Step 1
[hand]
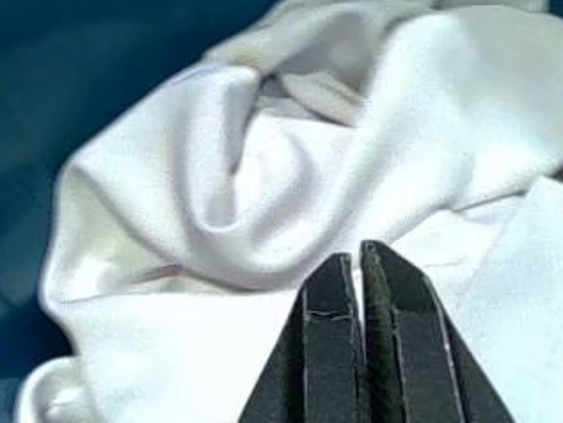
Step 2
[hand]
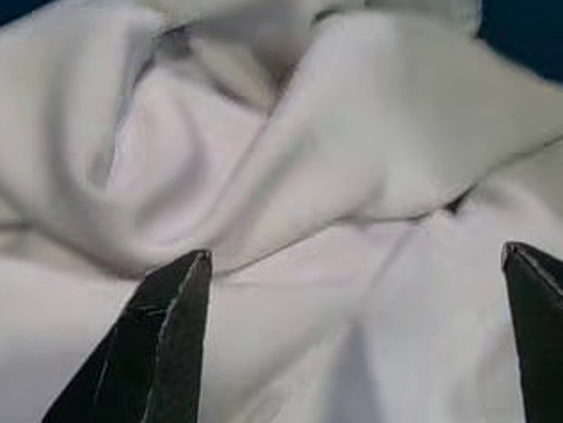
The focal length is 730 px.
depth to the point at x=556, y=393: 3.6 inches.
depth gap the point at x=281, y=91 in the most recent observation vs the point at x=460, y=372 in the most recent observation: 2.0 inches.
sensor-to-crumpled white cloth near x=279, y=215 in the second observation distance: 7.5 inches.
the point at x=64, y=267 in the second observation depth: 7.0 inches.
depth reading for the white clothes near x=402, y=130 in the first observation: 8.9 inches.
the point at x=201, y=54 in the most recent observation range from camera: 8.7 inches.
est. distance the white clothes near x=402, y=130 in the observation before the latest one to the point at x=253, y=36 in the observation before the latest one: 2.7 inches.
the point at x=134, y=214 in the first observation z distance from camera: 8.8 inches.
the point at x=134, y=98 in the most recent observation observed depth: 8.0 inches.
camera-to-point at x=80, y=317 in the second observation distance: 6.4 inches.
